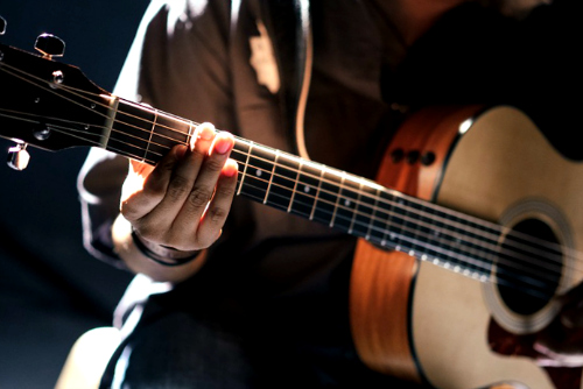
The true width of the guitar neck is 0.050 m.
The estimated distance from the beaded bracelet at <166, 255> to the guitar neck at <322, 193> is 0.175 m.
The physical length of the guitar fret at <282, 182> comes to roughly 0.049 m.
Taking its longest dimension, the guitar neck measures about 0.386 m.
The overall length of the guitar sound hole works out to 0.105 m.
